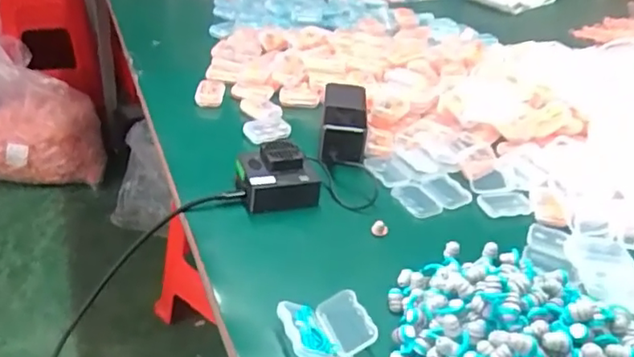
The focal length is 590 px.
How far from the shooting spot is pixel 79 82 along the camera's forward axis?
2241 mm

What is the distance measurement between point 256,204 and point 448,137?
0.973 ft

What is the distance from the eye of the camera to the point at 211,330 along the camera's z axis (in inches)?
54.51

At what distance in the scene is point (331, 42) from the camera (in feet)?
3.133

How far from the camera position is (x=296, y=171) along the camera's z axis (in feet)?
2.048

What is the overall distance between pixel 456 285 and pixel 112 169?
1.794 m

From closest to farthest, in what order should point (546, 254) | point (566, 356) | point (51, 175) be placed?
1. point (566, 356)
2. point (546, 254)
3. point (51, 175)

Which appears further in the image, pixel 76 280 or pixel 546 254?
pixel 76 280

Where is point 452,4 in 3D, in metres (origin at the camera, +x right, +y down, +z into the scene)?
(0.293, -0.378, 1.303)

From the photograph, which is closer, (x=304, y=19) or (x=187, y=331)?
(x=304, y=19)

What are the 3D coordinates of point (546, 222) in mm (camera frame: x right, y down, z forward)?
(243, 46, 643)

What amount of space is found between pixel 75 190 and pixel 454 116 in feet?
4.750

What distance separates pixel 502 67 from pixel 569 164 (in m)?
0.300

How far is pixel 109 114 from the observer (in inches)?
86.10

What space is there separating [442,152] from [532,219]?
130 millimetres

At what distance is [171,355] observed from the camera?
131.4 centimetres

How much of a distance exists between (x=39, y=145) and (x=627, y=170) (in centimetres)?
166.3

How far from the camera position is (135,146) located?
1.922 metres

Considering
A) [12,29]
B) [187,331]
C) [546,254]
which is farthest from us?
[12,29]

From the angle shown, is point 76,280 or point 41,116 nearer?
point 76,280

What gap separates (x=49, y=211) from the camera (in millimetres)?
1799

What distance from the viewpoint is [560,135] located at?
2.530 feet

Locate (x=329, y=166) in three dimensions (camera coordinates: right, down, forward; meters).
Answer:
(0.013, -0.014, 0.688)
